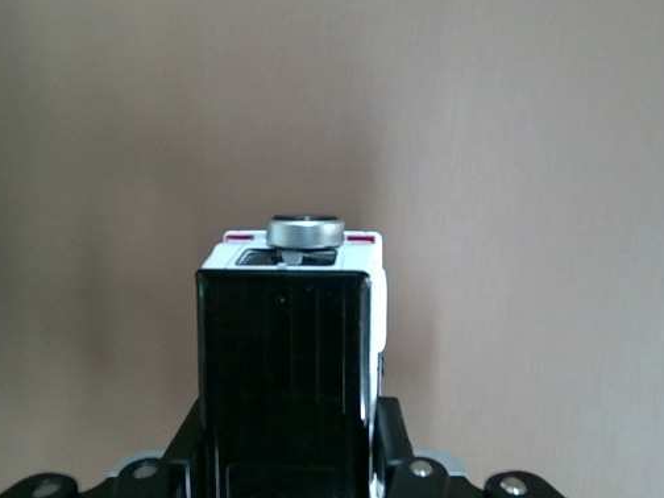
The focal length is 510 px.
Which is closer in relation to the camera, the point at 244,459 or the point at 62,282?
the point at 244,459

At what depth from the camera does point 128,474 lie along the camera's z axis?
116 millimetres

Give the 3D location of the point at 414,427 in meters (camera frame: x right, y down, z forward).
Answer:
(0.030, 0.064, 0.187)

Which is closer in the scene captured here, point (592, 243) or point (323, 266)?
point (323, 266)

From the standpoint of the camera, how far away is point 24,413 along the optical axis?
19.0 centimetres

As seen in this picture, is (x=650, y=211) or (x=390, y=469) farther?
(x=650, y=211)

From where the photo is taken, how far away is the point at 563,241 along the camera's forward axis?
0.582ft

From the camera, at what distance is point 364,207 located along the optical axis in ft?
0.583

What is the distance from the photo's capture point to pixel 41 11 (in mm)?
173

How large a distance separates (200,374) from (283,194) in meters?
0.075

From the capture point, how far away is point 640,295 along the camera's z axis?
0.587 ft

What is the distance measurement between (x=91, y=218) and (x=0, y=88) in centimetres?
5.5

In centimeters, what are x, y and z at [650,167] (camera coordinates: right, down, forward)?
(10.9, -2.8, 17.3)

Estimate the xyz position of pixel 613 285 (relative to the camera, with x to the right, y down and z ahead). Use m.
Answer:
(0.098, 0.013, 0.179)

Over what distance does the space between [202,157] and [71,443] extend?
118 millimetres

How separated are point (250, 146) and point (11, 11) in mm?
96

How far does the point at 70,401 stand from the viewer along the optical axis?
189 mm

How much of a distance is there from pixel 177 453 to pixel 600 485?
6.00 inches

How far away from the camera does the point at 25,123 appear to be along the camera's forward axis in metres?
0.177

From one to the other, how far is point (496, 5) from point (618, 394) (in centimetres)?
14.2

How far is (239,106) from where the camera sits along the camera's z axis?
175mm
